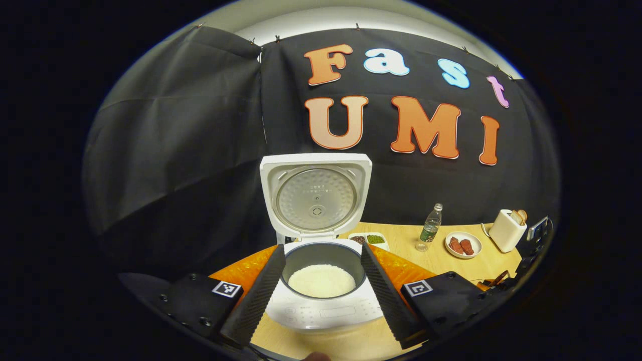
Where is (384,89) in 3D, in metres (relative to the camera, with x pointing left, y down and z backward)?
(-0.319, -0.528, -0.629)

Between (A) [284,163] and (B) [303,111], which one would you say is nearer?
(A) [284,163]

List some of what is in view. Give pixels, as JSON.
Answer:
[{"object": "white rice cooker", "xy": [321, 313]}]

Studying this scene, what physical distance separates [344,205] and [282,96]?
0.890 m

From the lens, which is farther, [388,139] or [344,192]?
[388,139]

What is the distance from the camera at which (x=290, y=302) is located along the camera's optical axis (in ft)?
0.726

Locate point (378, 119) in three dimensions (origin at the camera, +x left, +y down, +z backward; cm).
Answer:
(-28.4, -35.8, -69.6)

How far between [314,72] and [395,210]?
100.7 cm

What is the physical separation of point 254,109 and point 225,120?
28.0 centimetres

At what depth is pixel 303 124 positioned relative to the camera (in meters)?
0.909

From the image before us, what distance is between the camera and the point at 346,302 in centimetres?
21.6

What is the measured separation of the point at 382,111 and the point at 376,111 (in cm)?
2.8

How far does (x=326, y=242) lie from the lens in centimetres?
42.2

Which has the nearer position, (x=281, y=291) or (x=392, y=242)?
(x=281, y=291)

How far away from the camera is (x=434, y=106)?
560 millimetres

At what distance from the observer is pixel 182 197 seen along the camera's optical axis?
44.6cm

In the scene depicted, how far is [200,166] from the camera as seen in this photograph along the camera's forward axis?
21.06 inches

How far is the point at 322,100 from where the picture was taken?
77.6cm
